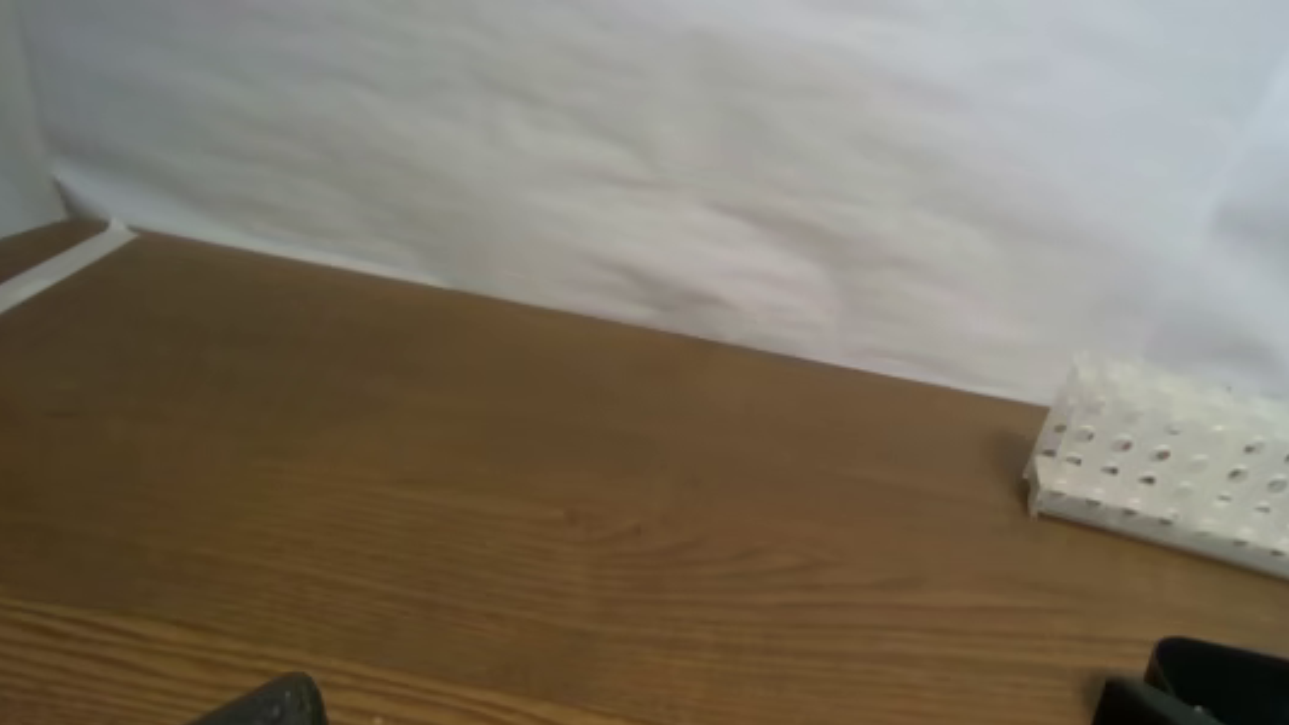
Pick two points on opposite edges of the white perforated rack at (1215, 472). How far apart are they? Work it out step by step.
Physical size ≈ 9.5 cm
Edge pixels: (1196, 549), (1238, 395)
Size in the image = √((1238 - 1196)² + (549 - 395)²) = 160 px
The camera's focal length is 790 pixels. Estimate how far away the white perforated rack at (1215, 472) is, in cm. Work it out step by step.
Distance from the camera = focal length × physical size / size in the image = 790 × 9.5 / 160 = 46.9 cm
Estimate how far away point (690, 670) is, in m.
0.336
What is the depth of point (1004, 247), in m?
0.585
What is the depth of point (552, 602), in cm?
35.8
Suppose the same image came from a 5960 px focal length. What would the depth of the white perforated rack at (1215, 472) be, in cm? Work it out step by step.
Distance from the camera = focal length × physical size / size in the image = 5960 × 9.5 / 160 = 353.9 cm
